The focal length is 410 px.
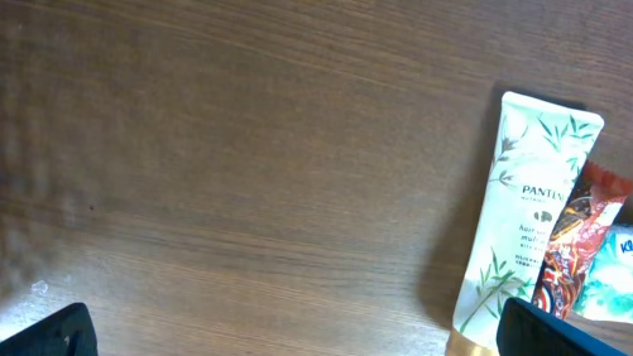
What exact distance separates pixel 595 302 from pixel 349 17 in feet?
0.955

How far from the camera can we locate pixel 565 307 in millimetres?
318

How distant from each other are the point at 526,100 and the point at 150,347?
36.6cm

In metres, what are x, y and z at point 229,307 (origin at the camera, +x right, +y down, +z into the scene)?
(-0.074, 0.109, 0.343)

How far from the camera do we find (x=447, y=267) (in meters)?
0.344

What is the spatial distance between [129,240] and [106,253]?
0.074ft

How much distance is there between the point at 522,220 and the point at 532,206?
0.012 m

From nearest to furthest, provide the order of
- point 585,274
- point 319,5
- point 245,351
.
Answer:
point 319,5, point 585,274, point 245,351

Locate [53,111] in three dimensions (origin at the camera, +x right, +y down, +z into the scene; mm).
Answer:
(-202, -51, 304)

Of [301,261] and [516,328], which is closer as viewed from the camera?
[516,328]

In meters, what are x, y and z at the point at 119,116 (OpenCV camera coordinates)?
(-0.151, -0.047, 0.308)

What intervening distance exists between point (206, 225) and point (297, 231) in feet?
0.241

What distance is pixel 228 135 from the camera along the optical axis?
0.314 m

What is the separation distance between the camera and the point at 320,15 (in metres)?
0.300

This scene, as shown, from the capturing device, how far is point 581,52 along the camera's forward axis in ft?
1.028

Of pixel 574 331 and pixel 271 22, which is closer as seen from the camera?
pixel 574 331

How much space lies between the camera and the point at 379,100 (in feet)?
1.031

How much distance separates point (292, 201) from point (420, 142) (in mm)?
110

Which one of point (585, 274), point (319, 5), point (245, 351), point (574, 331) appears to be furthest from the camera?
point (245, 351)

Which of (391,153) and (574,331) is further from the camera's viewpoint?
(391,153)

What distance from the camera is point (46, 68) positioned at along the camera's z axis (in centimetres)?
29.8

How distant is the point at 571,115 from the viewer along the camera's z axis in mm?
309

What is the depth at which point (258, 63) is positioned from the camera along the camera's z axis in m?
0.305
